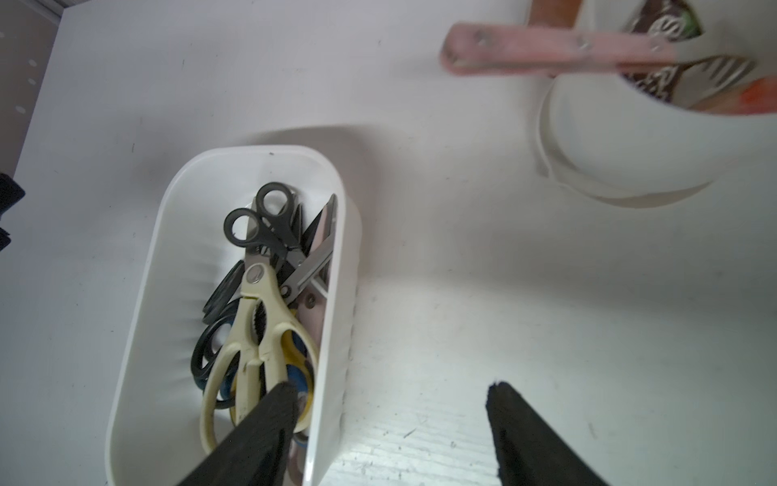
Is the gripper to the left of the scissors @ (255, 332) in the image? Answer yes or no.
no

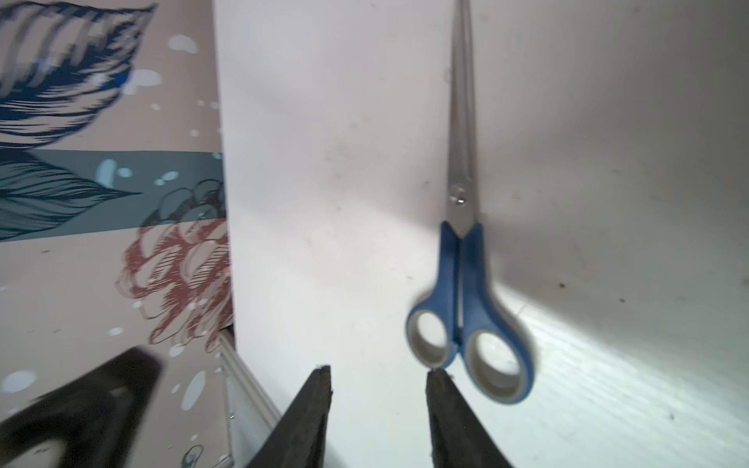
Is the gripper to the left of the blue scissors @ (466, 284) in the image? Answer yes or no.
yes

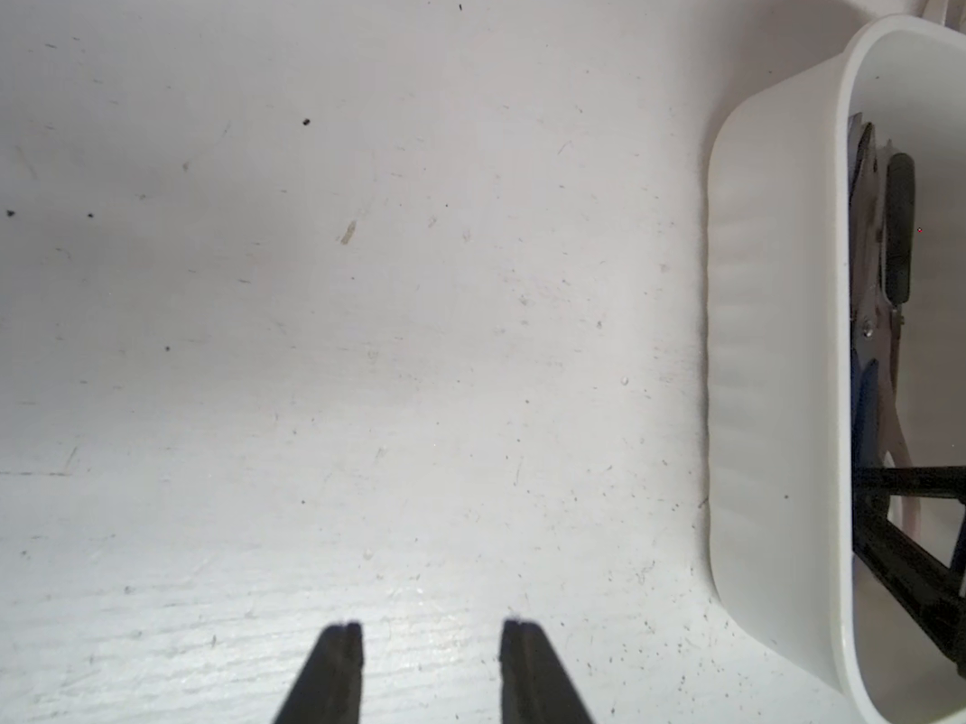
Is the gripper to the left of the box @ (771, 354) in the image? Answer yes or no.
yes

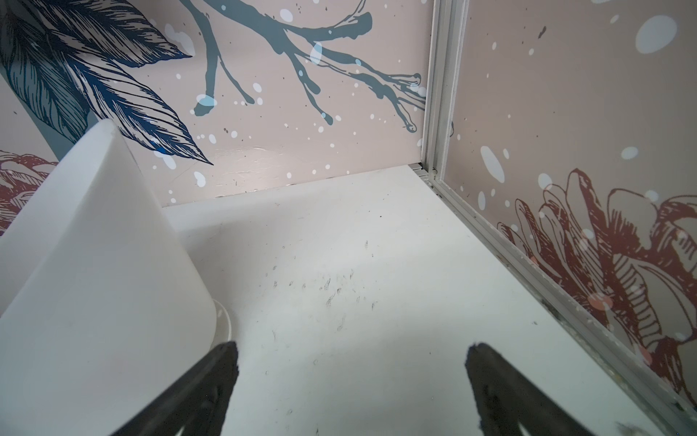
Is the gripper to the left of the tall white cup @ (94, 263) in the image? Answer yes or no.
no

